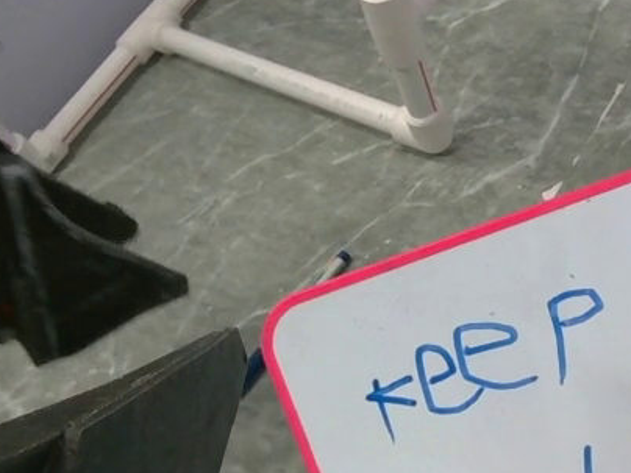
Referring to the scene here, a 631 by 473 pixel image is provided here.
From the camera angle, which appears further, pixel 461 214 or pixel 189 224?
pixel 189 224

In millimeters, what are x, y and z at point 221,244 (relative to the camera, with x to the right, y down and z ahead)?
(-78, 7, 619)

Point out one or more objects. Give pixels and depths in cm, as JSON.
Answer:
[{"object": "table", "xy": [260, 56], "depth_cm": 72.5}]

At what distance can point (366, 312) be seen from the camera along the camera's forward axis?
33.1 centimetres

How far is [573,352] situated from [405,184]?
29.2cm

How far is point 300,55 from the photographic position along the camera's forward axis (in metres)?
0.703

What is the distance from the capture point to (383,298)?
32.8 cm

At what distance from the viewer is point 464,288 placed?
31.8 cm

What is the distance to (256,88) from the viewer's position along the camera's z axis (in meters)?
0.702

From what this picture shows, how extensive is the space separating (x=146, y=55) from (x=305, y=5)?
175mm

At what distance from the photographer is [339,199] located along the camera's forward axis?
59.4 centimetres

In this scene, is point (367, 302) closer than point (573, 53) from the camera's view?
Yes

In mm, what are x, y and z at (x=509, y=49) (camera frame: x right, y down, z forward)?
(178, -173, 607)

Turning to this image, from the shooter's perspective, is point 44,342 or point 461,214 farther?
point 461,214

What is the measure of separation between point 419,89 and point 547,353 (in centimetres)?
26.3

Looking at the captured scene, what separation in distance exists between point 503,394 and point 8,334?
0.239 metres

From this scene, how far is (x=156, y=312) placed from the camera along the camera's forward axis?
1.990 feet

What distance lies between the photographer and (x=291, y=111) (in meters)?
0.668
